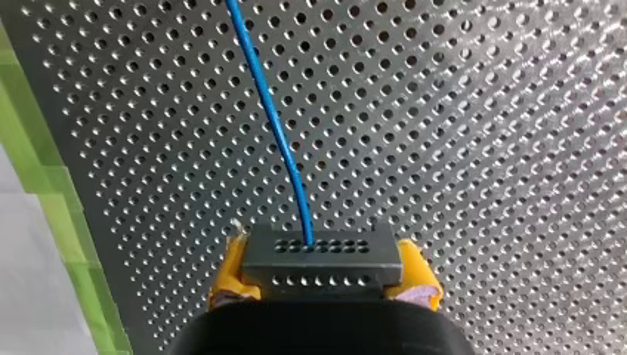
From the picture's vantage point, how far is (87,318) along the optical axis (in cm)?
50.2

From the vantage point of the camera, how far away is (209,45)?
1.140 feet

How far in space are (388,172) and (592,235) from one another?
0.195 metres

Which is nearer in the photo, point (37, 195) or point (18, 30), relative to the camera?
point (18, 30)

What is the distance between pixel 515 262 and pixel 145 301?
38.0cm

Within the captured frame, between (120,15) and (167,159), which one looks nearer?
(120,15)

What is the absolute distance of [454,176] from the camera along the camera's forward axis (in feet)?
1.265

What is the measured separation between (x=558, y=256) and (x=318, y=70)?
28.0 cm

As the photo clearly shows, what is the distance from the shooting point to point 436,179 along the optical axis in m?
0.389

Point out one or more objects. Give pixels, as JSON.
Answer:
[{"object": "blue cable", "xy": [269, 117]}, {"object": "connector", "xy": [323, 256]}]

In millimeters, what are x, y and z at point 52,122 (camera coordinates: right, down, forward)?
(-228, -59, 388)

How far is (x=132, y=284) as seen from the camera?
471mm

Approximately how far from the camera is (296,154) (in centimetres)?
38.6

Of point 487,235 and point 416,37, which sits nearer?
point 416,37

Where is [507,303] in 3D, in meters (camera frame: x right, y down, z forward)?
(0.193, 0.114, 0.447)

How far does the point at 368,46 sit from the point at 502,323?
1.024 ft

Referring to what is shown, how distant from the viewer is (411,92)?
1.161 feet

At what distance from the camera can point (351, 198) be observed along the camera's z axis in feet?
1.322
